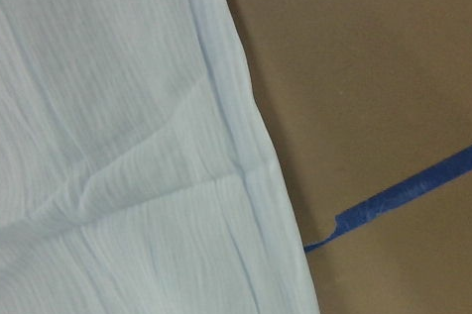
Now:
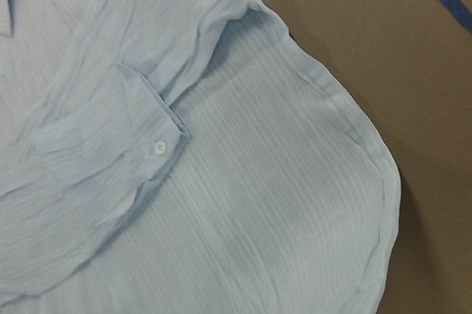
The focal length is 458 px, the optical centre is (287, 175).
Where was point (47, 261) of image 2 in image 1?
out of view
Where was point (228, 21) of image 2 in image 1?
out of view
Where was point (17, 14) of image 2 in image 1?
out of view
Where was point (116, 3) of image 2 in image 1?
out of view
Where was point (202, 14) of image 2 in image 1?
out of view
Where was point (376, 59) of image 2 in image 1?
out of view
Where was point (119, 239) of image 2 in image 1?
out of view
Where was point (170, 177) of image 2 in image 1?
out of view
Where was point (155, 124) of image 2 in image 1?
out of view
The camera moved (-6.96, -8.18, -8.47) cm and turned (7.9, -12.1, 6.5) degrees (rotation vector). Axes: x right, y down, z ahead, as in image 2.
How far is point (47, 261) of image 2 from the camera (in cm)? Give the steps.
Same point in image 1: out of view, so can't triangulate
Depth ≈ 46.8 cm
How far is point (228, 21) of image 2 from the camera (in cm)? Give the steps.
Same point in image 1: out of view, so can't triangulate
Depth ≈ 37.9 cm
